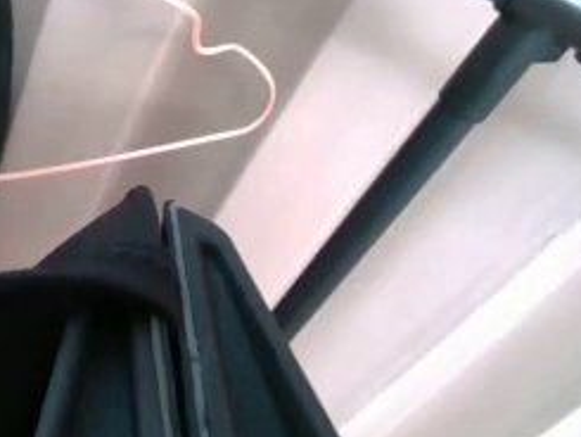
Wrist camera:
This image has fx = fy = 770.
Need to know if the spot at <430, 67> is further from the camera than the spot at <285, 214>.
no
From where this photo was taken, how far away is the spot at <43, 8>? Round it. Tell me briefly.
About 24 inches.
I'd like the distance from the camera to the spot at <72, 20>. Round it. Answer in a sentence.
It's about 25 inches away.
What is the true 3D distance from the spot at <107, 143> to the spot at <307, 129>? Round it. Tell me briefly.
About 7 inches.
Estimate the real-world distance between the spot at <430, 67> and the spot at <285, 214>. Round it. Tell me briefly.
Just about 7 inches.
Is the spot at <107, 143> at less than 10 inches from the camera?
no
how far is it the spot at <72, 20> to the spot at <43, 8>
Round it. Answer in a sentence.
It's about 1 inch.
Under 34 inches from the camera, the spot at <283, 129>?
yes
